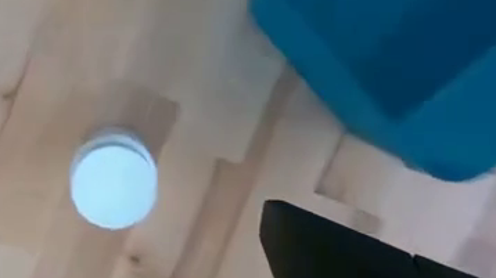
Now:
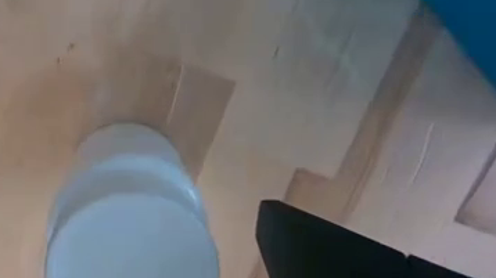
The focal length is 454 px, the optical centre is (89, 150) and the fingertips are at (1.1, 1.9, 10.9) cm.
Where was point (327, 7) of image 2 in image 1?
[233, 63]
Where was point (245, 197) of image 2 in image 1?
[188, 176]
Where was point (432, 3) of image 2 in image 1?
[294, 63]
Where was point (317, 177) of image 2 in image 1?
[231, 164]
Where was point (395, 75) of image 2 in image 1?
[273, 103]
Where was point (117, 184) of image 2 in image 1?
[109, 146]
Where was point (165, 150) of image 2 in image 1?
[138, 141]
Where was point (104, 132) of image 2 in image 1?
[101, 131]
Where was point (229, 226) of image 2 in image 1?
[178, 193]
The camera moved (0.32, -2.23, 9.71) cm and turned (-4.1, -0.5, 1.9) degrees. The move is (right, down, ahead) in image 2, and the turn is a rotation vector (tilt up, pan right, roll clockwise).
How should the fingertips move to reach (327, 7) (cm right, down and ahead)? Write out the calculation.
Match in image 1: (233, 63)
Lens distortion: small
Corrected for the turn = (233, 63) rotated by (4.1, 0.5, -1.9) degrees = (236, 24)
Disparity in x = 236 − 327 = -91 px
Pixels from centre = 236 − 89 = 147 px
Depth = (focal length × move right − pixels from centre × move ahead) ÷ disparity = (454 × 0.32 − 147 × 9.71) ÷ (-91) = (145.28 − 1427.37) ÷ (-91) = -1282.09 ÷ (-91) = 14.1 cm
Right of the camera = (x − centre x) × depth ÷ focal length = (327 − 89) × 14.1 ÷ 454 = 7.4 cm
Down from the camera = (y − centre y) × depth ÷ focal length = (7 − 150) × 14.1 ÷ 454 = -4.4 cm
From the fingertips = (right, down, depth) − fingertips = (7.4, -4.4, 14.1) − (1.1, 1.9, 10.9) = (6.3, -6.3, 3.2) cm
Between the fingers? no
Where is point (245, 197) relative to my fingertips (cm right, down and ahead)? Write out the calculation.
Match in image 1: (188, 176)
Lens distortion: small
Corrected for the turn = (188, 176) rotated by (4.1, 0.5, -1.9) degrees = (192, 140)
Disparity in y = 140 − 197 = -57 px
Pixels from centre = 140 − 150 = -10 px
Depth = (focal length × move down − pixels from centre × move ahead) ÷ disparity = (454 × (-2.23) − (-10) × 9.71) ÷ (-57) = (-1012.42 − (-97.1)) ÷ (-57) = -915.32 ÷ (-57) = 16.1 cm
Right of the camera = (x − centre x) × depth ÷ focal length = (245 − 89) × 16.1 ÷ 454 = 5.5 cm
Down from the camera = (y − centre y) × depth ÷ focal length = (197 − 150) × 16.1 ÷ 454 = 1.7 cm
From the fingertips = (right, down, depth) − fingertips = (5.5, 1.7, 16.1) − (1.1, 1.9, 10.9) = (4.4, -0.2, 5.2) cm
Between the fingers? no
